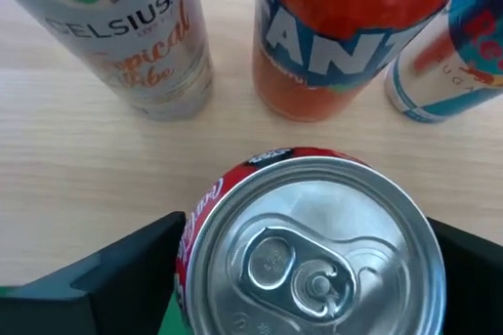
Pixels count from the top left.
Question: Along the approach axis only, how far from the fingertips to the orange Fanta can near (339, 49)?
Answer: 16 millimetres.

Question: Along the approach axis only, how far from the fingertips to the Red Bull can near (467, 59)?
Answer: 50 millimetres.

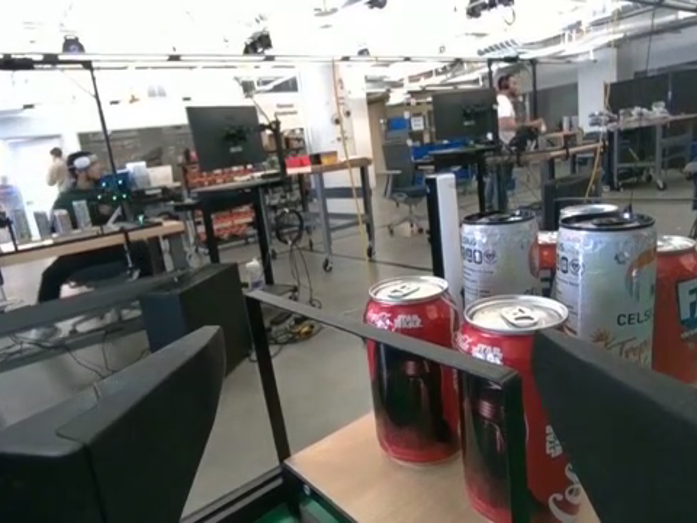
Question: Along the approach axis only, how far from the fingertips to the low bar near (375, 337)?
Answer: 103 millimetres.

